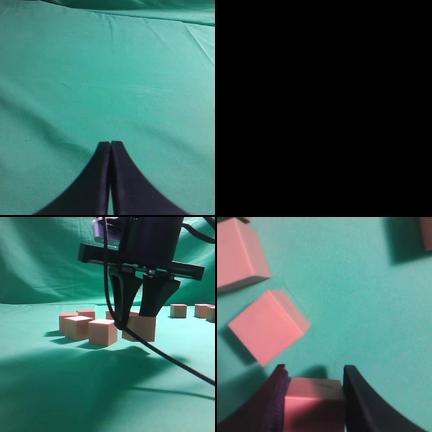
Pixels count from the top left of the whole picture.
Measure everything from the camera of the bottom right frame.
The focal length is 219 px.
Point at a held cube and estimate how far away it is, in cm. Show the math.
Position in the image: (314, 403)
Edge pixels: (284, 404), (345, 404)
Span in pixels = 345 − 284 = 61 px
True span ≈ 2.7 cm
Depth = focal length × true span / span in pixels = 219 × 2.7 / 61 = 9.7 cm
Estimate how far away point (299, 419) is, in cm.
10.1
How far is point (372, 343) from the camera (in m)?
0.141
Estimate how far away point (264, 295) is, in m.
0.113
